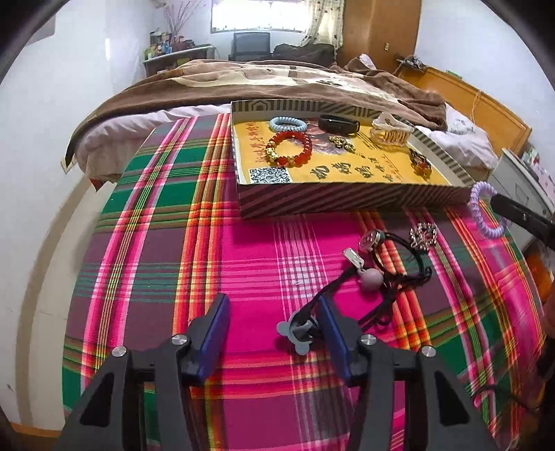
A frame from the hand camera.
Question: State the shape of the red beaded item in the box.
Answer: It is shaped like a ring.

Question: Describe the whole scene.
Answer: A table covered in a bright pink, green and multicoloured plaid cloth stands in a bedroom, with an open striped box of bracelets and hair accessories on it. Dark gripper fingers reach in from the bottom over some black bands and small ornaments, while another gripper at the right holds a pale purple coil. Behind the table are a bed with a brown blanket, a window with a curtain and some furniture.

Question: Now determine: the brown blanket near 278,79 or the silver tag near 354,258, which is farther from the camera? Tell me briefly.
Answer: The brown blanket is further away.

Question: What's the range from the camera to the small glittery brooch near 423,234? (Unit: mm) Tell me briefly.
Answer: Close to 167 millimetres.

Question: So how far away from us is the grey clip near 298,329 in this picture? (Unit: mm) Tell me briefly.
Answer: Depth: 109 millimetres.

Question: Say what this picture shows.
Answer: A robot's grippers are working over a plaid-covered table that holds hair ties, bracelets and an open box of accessories, with a bed behind it.

